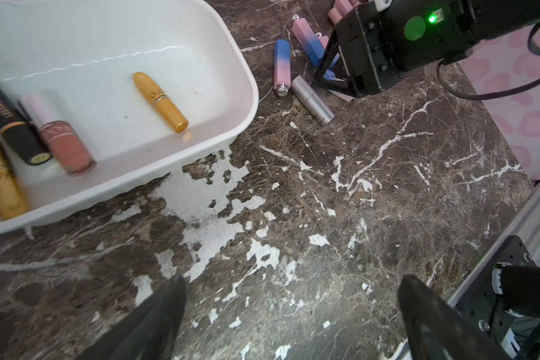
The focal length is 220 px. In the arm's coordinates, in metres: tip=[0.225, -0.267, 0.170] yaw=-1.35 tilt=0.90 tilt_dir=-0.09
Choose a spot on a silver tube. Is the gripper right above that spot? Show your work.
Silver tube: at (321, 112)
Going straight down, the gripper lands at: (238, 265)
Offset right in the picture ≈ 0.095 m
Offset up in the picture ≈ 0.183 m
Picture right, in the arm's axes = (cos(yaw), sin(yaw)) = (cos(-1.35), sin(-1.35)) = (0.219, -0.976)
Picture up, in the arm's axes = (-sin(yaw), cos(yaw)) = (0.976, 0.219)
Move = offset right · picture right + offset up · picture up = 0.095 · (0.219, -0.976) + 0.183 · (0.976, 0.219) = (0.199, -0.053) m
New position = tip + move = (0.225, -0.267) + (0.199, -0.053) = (0.424, -0.320) m
Distance to move = √(0.199² + (-0.053)²) = 0.206 m
Lined up (within 0.02 m)? 0.206 ≥ 0.02, so no
